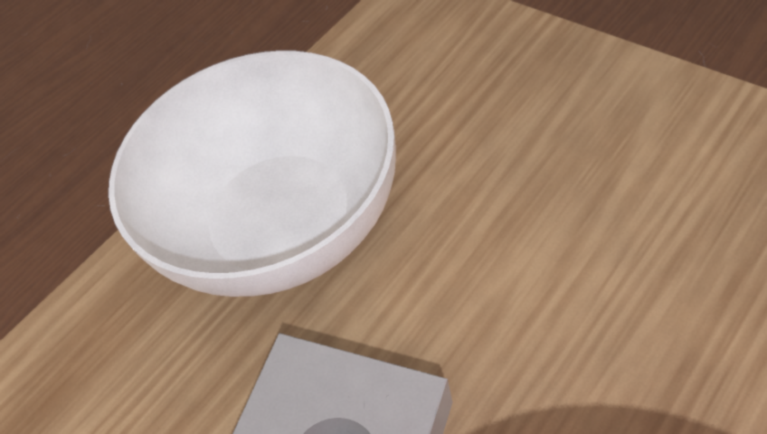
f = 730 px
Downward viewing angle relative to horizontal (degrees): 54 deg
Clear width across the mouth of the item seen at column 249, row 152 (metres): 0.114 meters
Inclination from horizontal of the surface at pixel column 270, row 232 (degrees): 0 deg
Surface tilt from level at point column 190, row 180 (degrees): 43 deg
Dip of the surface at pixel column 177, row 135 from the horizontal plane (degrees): 66 deg
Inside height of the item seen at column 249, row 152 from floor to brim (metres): 0.041 meters
